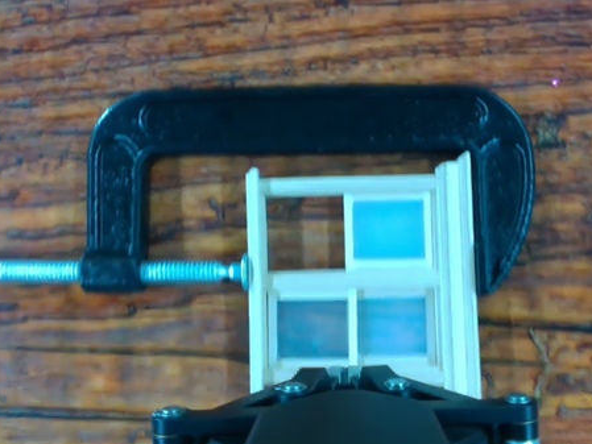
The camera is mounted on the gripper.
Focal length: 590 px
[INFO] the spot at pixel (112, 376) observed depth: 42 cm
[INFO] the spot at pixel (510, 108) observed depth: 38 cm
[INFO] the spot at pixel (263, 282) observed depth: 40 cm
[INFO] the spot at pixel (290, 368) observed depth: 40 cm
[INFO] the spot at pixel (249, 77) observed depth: 42 cm
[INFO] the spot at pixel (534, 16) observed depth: 40 cm
